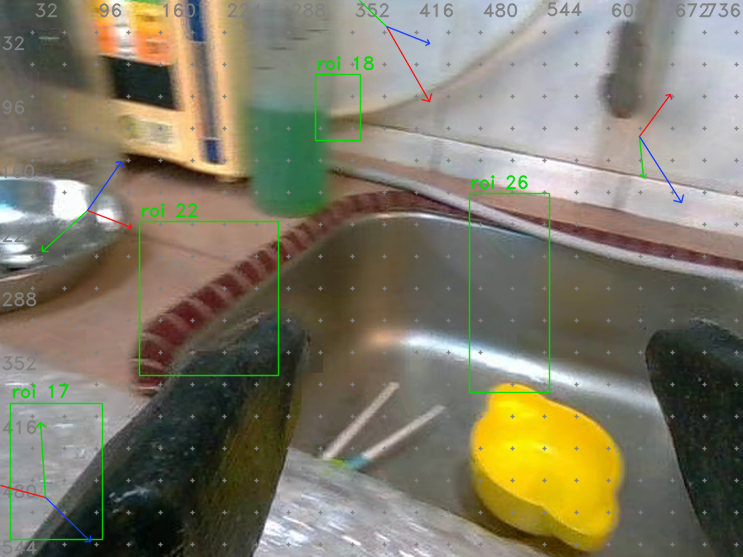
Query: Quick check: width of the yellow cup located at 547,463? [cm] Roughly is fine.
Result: 11 centimetres
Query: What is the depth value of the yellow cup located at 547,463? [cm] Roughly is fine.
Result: 39 centimetres
